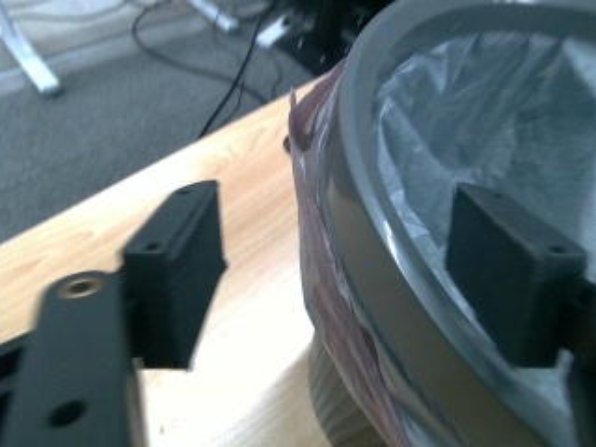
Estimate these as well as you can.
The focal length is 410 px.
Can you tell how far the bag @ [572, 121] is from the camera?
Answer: Approx. 22.5 centimeters.
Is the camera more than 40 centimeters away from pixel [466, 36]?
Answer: No.
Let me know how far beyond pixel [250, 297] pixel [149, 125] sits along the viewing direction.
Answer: Approx. 99.2 centimeters.
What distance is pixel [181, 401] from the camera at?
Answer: Approx. 33.4 centimeters.
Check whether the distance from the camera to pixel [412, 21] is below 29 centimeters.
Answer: Yes.
